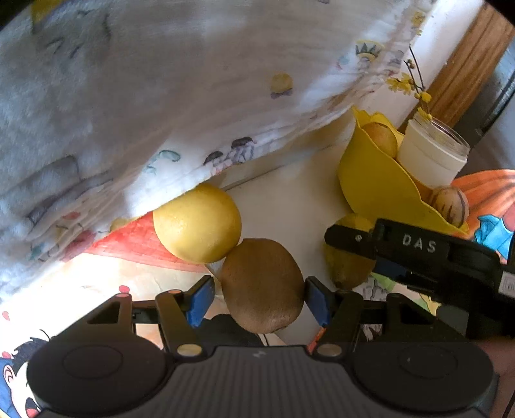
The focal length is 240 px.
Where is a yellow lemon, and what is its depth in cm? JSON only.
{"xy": [199, 225], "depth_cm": 13.9}
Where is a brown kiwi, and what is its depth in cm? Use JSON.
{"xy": [261, 280], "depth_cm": 12.4}
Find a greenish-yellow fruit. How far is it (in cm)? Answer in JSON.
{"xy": [349, 270], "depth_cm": 18.6}
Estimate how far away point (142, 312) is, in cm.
8.9
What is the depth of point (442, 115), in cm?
27.8
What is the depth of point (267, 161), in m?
0.243
